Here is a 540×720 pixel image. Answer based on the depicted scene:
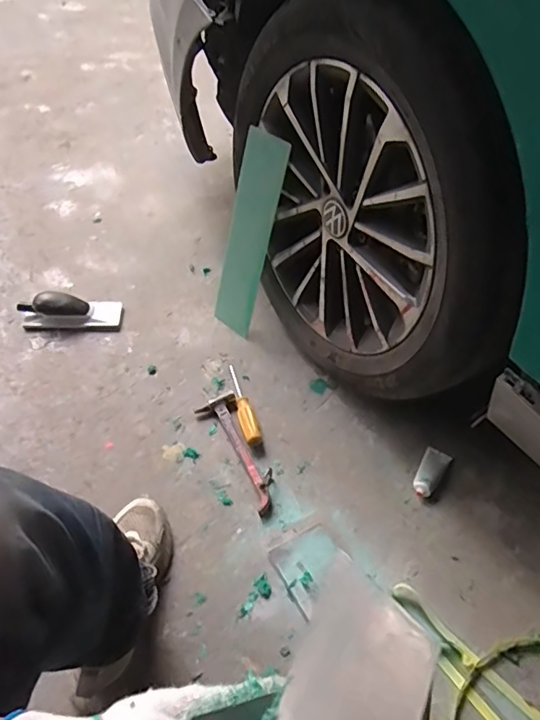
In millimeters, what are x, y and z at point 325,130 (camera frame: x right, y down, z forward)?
(81, -338, 775)

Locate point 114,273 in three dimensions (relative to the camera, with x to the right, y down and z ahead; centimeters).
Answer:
(-35.8, -19.9, 121.3)

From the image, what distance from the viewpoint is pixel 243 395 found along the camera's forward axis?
3.232 ft

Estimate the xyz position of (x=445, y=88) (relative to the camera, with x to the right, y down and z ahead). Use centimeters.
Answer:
(18.9, -29.1, 56.6)

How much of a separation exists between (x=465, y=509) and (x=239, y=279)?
23.50 inches

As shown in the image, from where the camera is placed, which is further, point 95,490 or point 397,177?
point 95,490

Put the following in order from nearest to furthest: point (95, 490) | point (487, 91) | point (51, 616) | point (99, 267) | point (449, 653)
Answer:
point (51, 616)
point (487, 91)
point (449, 653)
point (95, 490)
point (99, 267)

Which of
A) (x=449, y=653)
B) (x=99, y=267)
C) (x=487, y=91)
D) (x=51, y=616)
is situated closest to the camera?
(x=51, y=616)

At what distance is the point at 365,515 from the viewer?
84.8cm

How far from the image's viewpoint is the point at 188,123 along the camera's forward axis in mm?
1125

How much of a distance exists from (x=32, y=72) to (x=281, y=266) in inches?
56.51

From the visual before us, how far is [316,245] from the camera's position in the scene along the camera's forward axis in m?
0.925

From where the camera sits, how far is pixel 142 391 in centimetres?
99.6

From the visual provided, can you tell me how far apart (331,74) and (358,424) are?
1.884ft

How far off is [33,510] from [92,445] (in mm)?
581

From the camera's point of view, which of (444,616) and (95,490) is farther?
(95,490)

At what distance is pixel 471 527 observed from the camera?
84.7cm

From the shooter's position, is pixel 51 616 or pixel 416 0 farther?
pixel 416 0

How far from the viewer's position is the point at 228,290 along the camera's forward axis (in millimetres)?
1104

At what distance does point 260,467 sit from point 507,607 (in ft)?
1.385

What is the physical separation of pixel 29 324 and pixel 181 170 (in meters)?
0.596

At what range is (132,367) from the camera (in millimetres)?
1028

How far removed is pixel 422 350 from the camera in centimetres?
74.7
